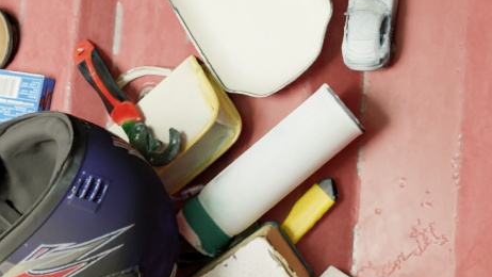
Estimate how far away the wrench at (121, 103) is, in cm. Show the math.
Edge pixels: (73, 51), (177, 157)
Actual span across the view ≈ 17.6 cm
Span in pixels = √((177 - 73)² + (157 - 51)²) = 148 px
Focal length ≈ 980 px
Distance from the camera = focal length × actual span / span in pixels = 980 × 17.6 / 148 = 116.5 cm
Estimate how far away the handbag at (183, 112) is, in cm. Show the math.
Edge pixels: (156, 171), (235, 107)
Actual span across the view ≈ 12.1 cm
Span in pixels = √((235 - 156)² + (171 - 107)²) = 102 px
Distance from the camera = focal length × actual span / span in pixels = 980 × 12.1 / 102 = 116.3 cm
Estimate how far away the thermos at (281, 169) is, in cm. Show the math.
Edge pixels: (185, 240), (345, 106)
Actual span across the view ≈ 22.5 cm
Span in pixels = √((345 - 185)² + (240 - 106)²) = 209 px
Distance from the camera = focal length × actual span / span in pixels = 980 × 22.5 / 209 = 105.5 cm
